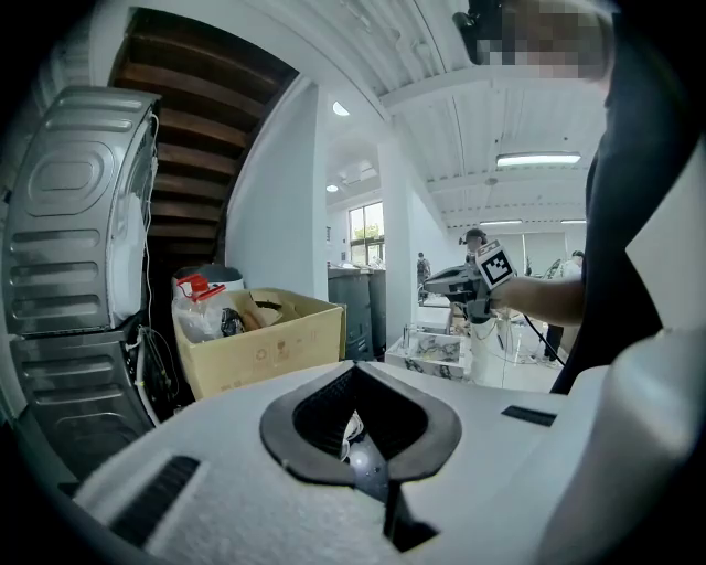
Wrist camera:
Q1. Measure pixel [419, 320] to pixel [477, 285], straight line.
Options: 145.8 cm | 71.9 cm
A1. 145.8 cm

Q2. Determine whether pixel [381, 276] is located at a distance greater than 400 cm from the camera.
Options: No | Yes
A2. No

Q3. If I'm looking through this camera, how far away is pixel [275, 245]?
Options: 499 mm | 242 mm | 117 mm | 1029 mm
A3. 1029 mm

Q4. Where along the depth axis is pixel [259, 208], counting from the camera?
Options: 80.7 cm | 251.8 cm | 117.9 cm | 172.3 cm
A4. 117.9 cm

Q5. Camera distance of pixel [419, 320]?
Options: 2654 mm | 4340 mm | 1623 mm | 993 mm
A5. 1623 mm

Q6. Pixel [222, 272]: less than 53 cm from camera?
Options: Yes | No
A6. No

